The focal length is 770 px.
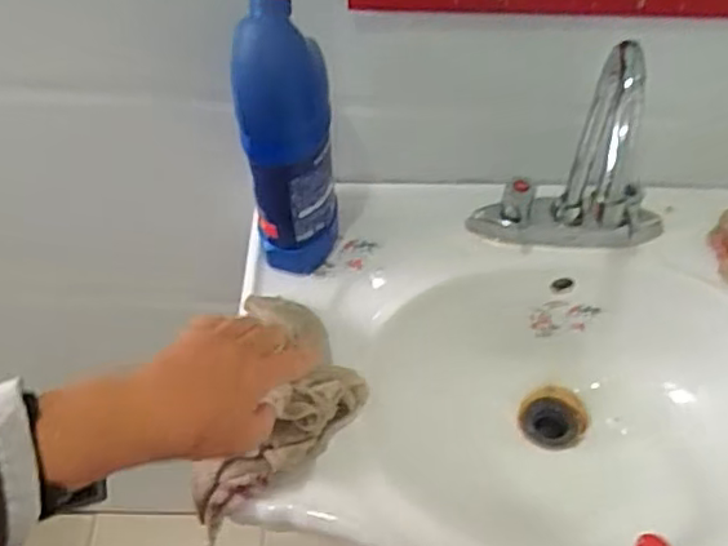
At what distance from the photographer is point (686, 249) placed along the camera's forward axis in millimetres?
741

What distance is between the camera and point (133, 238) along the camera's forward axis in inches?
36.28

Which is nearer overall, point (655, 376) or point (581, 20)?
point (581, 20)

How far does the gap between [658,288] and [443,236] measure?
0.22m

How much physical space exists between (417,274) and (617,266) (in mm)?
194

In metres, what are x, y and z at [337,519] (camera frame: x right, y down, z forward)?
(-0.020, 0.191, 0.596)

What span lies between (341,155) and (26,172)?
1.104 ft

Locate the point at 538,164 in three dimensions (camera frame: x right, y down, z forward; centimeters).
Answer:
(17.3, -10.7, 75.8)

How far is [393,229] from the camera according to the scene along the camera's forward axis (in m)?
0.77

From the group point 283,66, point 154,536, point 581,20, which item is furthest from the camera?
point 154,536

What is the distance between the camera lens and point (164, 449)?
0.45m

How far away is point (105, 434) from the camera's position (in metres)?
0.43

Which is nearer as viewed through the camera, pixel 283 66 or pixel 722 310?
pixel 283 66

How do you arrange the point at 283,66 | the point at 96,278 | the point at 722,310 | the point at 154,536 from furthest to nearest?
the point at 154,536 > the point at 96,278 > the point at 722,310 > the point at 283,66

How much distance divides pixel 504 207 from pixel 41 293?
0.61 metres

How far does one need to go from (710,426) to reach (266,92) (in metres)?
0.50

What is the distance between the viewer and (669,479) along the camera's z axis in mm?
706

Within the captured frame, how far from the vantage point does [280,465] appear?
0.60 m

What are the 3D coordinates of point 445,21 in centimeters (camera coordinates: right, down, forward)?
(6.9, -21.0, 64.8)

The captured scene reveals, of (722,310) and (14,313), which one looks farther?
(14,313)

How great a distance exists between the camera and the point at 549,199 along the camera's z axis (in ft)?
2.48

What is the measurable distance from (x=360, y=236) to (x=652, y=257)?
0.29 metres

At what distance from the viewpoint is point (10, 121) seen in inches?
30.13
